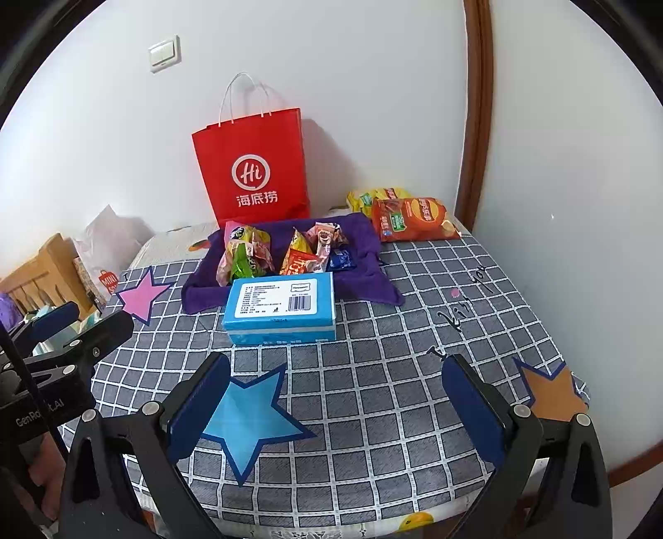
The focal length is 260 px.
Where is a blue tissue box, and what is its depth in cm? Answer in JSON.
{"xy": [279, 309], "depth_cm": 33.0}
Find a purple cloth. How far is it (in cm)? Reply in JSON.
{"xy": [367, 283], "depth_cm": 40.0}
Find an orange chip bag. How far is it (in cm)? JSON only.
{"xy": [401, 219], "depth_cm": 51.3}
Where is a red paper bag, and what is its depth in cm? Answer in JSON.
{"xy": [249, 158], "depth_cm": 45.8}
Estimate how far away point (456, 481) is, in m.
0.20
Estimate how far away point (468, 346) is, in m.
0.33
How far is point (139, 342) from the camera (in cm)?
35.1
